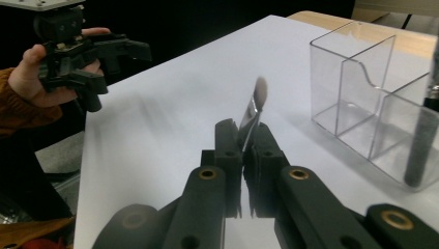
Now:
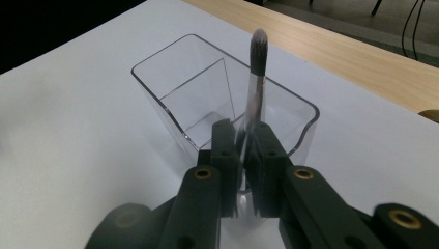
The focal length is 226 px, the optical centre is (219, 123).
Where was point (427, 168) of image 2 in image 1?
out of view
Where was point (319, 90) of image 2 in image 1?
out of view
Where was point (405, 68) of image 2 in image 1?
out of view
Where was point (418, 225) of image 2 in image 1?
on the gripper
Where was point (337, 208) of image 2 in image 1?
on the gripper
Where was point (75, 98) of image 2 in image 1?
[210, 86]
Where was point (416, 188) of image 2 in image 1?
out of view
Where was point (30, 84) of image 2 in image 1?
[170, 77]
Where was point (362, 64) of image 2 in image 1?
out of view
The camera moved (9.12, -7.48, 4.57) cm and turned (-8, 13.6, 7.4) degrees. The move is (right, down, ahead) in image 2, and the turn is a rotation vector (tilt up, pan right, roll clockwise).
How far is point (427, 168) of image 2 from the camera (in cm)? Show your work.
Match in image 1: out of view, so can't triangulate
Depth: about 18.4 cm
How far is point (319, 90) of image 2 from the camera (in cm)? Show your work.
Match in image 1: out of view, so can't triangulate
Depth: about 25.3 cm
